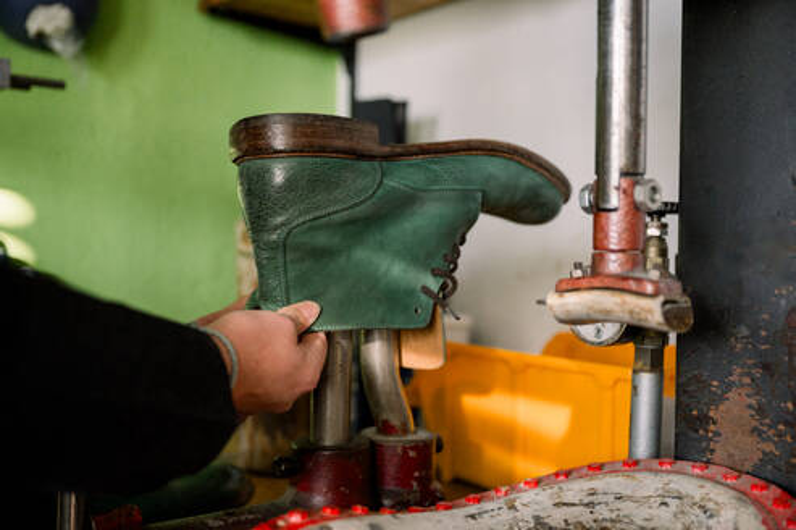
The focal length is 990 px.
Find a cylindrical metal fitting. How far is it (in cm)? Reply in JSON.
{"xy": [333, 395], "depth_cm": 89.8}
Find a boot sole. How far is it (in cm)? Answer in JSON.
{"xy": [362, 143], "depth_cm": 84.9}
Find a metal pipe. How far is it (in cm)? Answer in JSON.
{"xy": [646, 396], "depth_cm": 74.7}
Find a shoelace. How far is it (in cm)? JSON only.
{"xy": [446, 278], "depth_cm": 90.6}
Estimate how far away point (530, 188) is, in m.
0.93
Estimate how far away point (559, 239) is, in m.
1.30
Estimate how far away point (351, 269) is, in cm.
86.9
